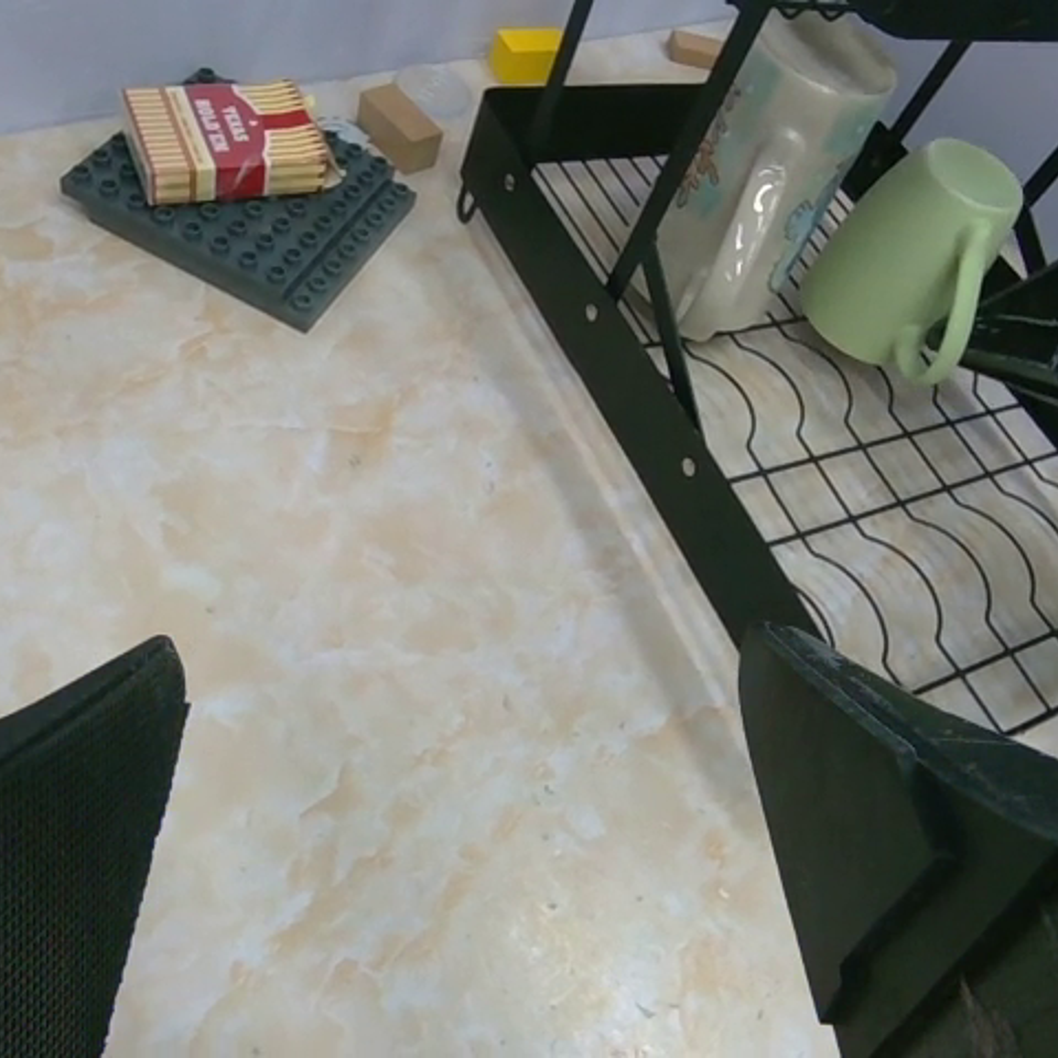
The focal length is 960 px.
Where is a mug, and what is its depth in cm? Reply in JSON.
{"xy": [902, 263], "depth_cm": 49.4}
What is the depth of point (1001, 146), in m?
0.741
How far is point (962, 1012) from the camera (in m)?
0.084
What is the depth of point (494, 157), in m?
0.507
